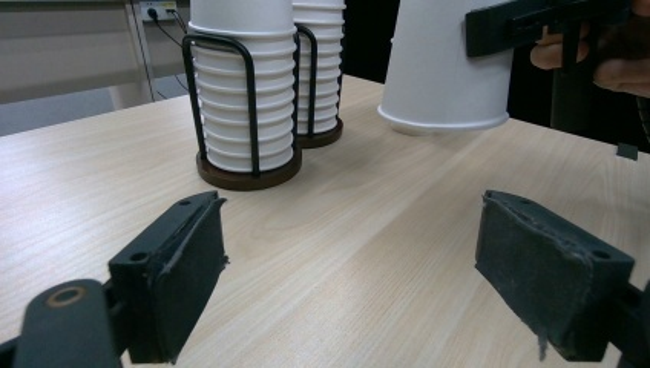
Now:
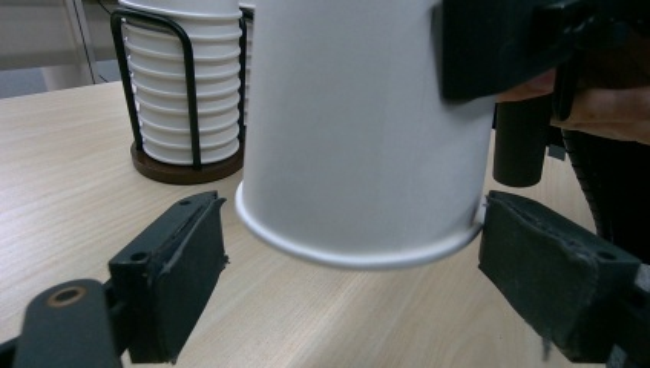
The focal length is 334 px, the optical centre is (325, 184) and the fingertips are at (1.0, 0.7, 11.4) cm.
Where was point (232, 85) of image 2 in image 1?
[287, 96]
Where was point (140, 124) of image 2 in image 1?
[204, 136]
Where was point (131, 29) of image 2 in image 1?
[199, 51]
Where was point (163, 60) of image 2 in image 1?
[226, 77]
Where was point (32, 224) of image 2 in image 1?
[119, 227]
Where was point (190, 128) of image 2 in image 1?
[250, 137]
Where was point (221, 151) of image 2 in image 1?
[278, 158]
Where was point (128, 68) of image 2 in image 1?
[195, 85]
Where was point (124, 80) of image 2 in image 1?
[192, 96]
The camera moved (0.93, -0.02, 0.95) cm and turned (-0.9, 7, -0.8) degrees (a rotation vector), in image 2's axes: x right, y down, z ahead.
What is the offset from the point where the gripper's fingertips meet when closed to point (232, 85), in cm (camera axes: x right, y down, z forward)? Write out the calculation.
Same point in image 1: (287, 96)
Lens distortion: small
With the camera's turn undone = (287, 96) rotated by (0.9, -7, 0.8) degrees = (246, 88)
Parallax in x = 246 - 232 = 14 px
Pixels from centre = 246 - 325 = -79 px
Depth = (focal length * move right - pixels from centre * move ahead) / parallax = (334 * 0.93 - (-79) * 0.95) / 14 = (310.62 - (-75.05)) / 14 = 385.67 / 14 = 27.5 cm
Right of the camera = (x - centre x) * depth / focal length = (232 - 325) * 27.5 / 334 = -7.7 cm
Down from the camera = (y - centre y) * depth / focal length = (85 - 184) * 27.5 / 334 = -8.2 cm
From the fingertips = (right, down, depth) - fingertips = (-7.7, -8.2, 27.5) - (1.0, 0.7, 11.4) = (-8.7, -8.9, 16.1) cm
If I closed now, would that point be between the fingertips? no
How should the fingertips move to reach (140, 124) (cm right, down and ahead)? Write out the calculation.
Same point in image 1: (204, 136)
Lens distortion: small, but the parallax is too slight for a reliable depth
Estimated depth ≈ 27.2 cm
Right of the camera = (x - centre x) * depth / focal length = (140 - 325) * 27.2 / 334 = -15.1 cm
Down from the camera = (y - centre y) * depth / focal length = (124 - 184) * 27.2 / 334 = -4.9 cm
From the fingertips = (right, down, depth) - fingertips = (-15.1, -4.9, 27.2) - (1.0, 0.7, 11.4) = (-16.1, -5.6, 15.8) cm
If I closed now, would that point be between the fingertips? no
